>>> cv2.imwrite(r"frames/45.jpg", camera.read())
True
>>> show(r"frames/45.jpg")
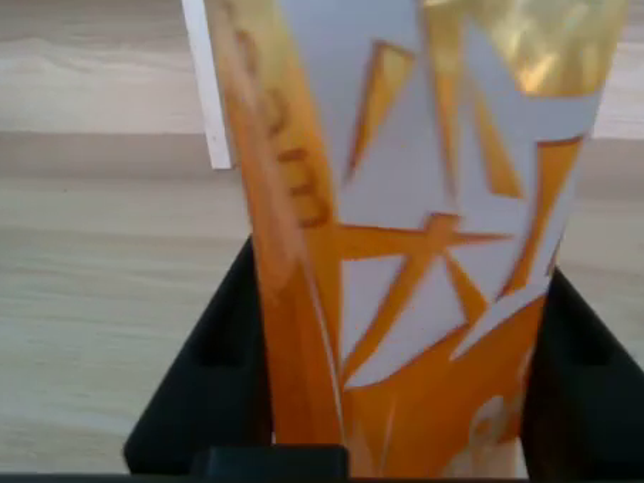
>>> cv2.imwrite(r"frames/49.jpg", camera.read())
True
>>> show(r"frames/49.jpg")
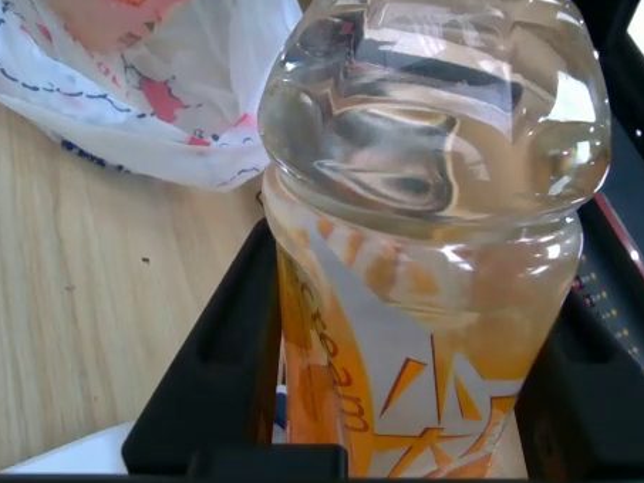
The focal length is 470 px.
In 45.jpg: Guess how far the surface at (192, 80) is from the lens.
0.463 m
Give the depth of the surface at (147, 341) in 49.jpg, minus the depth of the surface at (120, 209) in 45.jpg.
-0.081 m
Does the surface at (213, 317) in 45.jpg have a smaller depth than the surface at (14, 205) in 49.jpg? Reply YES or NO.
YES
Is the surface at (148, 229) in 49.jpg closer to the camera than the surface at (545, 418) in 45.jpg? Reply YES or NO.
NO
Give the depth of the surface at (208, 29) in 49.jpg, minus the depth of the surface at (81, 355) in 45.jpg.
0.190 m
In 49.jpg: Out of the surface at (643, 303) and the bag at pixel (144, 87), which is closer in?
the bag at pixel (144, 87)
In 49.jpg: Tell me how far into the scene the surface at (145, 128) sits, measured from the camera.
0.265 m
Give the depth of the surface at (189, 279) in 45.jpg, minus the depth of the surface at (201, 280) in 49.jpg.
-0.087 m
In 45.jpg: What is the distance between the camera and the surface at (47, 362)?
0.209 m
